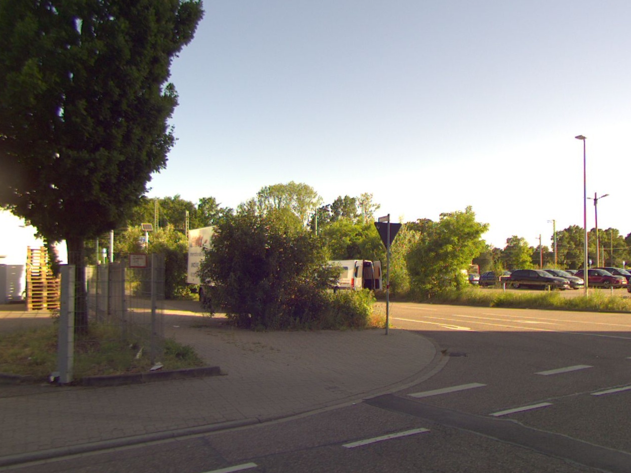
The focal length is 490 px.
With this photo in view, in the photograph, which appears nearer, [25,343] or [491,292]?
[25,343]

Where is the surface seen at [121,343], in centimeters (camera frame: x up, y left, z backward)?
(-191, 356, -905)

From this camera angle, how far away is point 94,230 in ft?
35.3

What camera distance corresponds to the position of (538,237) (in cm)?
7686

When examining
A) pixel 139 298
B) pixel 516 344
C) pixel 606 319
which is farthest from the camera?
pixel 606 319

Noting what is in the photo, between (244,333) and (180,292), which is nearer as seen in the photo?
(244,333)

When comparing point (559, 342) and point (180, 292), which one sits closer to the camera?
point (559, 342)

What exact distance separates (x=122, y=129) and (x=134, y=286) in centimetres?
299

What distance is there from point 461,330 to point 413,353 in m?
4.25

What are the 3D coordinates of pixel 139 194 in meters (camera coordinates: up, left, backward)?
(0.81, 3.51, -9.98)

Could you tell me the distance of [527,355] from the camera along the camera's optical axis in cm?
977

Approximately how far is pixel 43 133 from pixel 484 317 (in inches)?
572

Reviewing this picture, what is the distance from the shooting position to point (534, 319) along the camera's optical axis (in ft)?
56.1

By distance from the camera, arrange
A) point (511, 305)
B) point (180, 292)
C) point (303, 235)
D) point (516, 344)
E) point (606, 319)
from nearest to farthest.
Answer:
point (516, 344), point (303, 235), point (606, 319), point (511, 305), point (180, 292)

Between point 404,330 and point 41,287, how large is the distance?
49.3 ft

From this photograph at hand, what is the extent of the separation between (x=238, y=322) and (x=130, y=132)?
605cm

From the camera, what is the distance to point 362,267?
35.4 metres

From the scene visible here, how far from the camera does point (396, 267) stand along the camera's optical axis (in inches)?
1462

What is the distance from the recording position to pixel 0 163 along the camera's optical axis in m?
9.60

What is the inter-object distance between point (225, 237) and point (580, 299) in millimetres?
18990

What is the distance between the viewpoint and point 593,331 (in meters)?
13.6

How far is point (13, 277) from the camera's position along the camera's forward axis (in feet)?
79.3

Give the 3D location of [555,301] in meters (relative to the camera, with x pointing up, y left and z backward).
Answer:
(-3.18, -12.24, -24.95)
